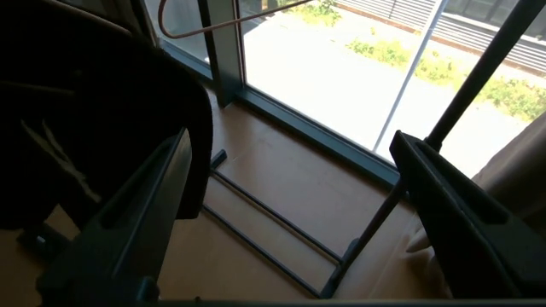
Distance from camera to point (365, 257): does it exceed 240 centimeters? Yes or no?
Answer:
No.
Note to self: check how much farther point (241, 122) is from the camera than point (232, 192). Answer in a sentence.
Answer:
From the camera, point (241, 122) is more distant than point (232, 192) by 20.9 centimeters.
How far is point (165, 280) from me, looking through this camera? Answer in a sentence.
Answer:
From the viewpoint of this photo, point (165, 280) is 104.2 centimeters away.
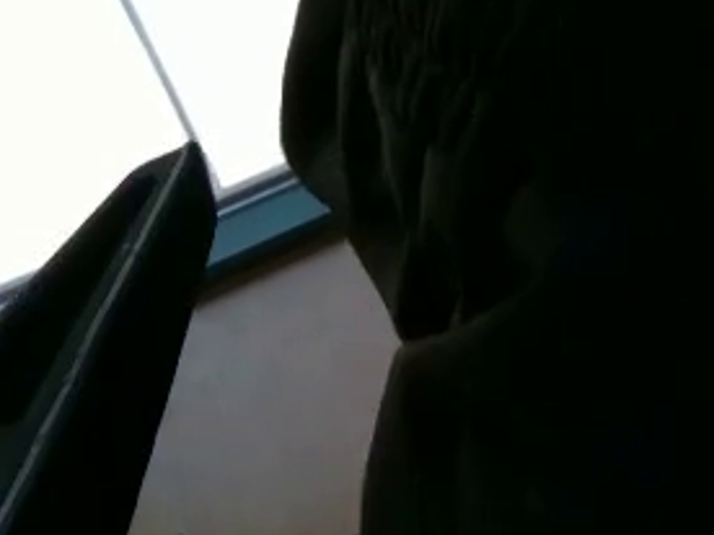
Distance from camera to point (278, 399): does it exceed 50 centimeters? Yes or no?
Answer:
Yes.
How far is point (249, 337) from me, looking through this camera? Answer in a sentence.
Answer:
From the viewpoint of this photo, point (249, 337) is 122.0 centimeters away.
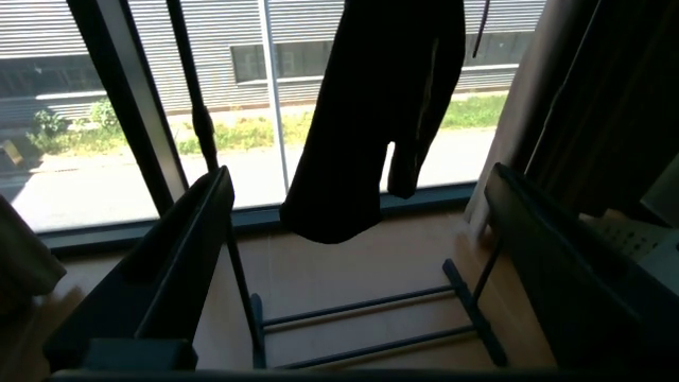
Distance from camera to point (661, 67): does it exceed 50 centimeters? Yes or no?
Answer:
Yes.
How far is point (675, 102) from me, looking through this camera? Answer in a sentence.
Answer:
From the viewpoint of this photo, point (675, 102) is 94.3 centimeters away.
